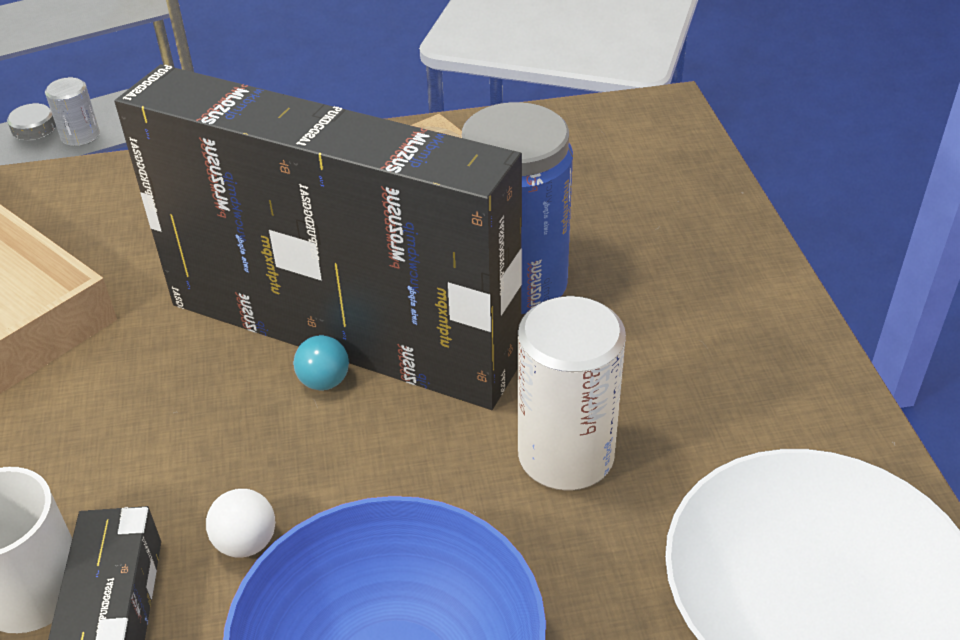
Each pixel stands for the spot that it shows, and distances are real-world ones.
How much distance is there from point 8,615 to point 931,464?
0.60 meters

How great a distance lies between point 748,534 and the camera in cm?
70.3

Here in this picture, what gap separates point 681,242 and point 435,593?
0.40 meters

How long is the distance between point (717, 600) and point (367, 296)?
0.31 meters

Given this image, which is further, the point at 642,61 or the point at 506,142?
the point at 642,61

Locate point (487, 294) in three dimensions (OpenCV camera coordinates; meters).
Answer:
(0.005, -0.017, 0.719)

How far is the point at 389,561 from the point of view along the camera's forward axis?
2.227 feet

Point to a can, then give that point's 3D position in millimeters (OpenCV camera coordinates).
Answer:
(569, 391), at (54, 43, 671)

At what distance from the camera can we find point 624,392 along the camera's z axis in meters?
0.81

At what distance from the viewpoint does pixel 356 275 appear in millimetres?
763

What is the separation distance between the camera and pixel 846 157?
2446mm

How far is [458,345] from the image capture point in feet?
2.51

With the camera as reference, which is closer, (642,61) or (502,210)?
(502,210)

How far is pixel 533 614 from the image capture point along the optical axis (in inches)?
24.34

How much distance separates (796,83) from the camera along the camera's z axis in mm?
2674

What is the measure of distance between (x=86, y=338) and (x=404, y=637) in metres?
0.37

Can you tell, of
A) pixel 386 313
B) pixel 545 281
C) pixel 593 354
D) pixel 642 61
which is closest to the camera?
pixel 593 354

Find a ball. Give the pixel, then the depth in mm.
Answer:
(321, 363), 787 mm

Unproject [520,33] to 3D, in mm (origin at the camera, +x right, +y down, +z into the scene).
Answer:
(72, -506, 1954)
